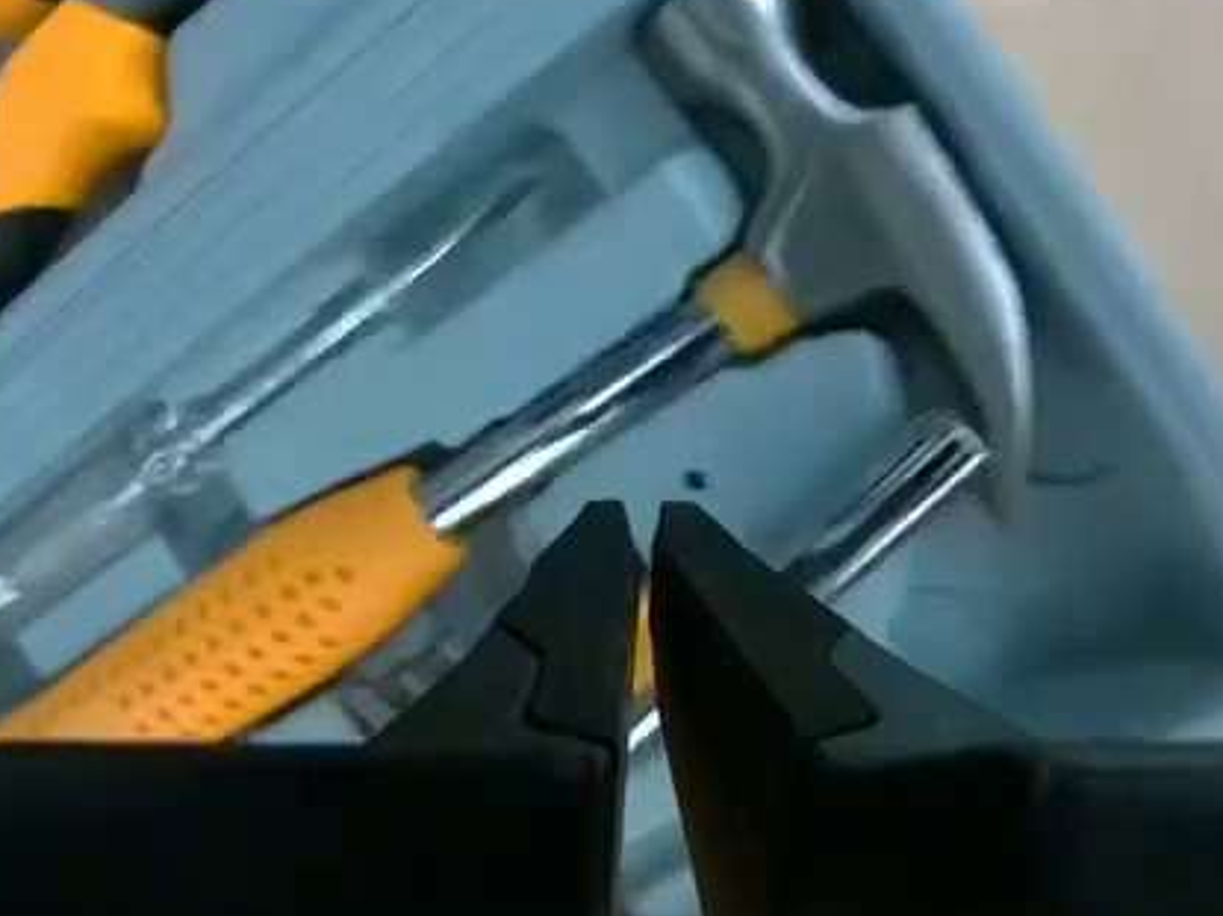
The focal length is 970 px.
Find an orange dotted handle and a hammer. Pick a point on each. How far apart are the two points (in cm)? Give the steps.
Orange dotted handle: at (278, 617), depth: about 13.7 cm
Hammer: at (861, 228), depth: about 12.0 cm
Gap in the image plane: about 9.4 cm
Depth gap = 13.7 - 12.0 = 1.7 cm
Distance = sqrt(gap in the image plane^2 + depth gap^2) = sqrt(9.4^2 + 1.7^2) = 9.6 cm
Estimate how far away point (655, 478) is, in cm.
13.3
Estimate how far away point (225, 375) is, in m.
0.142
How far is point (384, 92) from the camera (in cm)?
12.8
